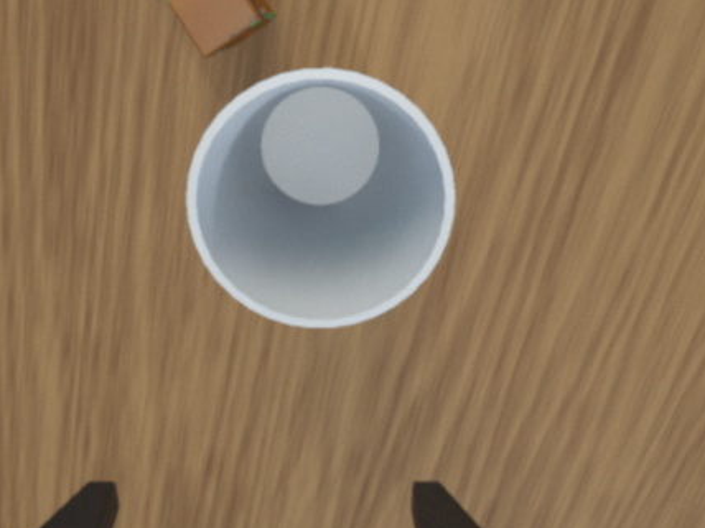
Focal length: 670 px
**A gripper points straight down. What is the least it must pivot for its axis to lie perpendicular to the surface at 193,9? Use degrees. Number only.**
0

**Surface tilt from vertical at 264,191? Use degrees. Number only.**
7

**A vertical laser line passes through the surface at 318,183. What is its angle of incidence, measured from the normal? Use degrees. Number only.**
0

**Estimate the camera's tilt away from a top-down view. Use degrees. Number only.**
21

